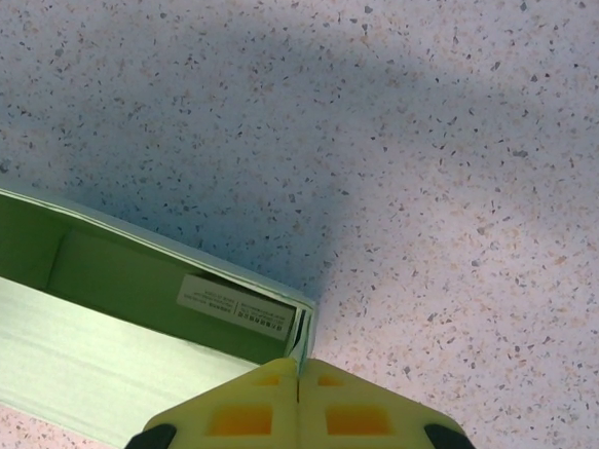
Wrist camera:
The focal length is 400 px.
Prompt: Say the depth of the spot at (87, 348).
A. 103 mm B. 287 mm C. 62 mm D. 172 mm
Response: A

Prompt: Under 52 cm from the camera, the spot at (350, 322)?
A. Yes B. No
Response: A

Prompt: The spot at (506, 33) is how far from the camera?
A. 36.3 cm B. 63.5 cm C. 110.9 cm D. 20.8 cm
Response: D

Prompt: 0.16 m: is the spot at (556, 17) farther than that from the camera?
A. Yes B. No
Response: A

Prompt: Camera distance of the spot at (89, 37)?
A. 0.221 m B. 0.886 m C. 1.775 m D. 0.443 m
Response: A

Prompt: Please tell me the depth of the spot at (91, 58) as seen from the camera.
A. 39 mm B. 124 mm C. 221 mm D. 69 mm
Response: C

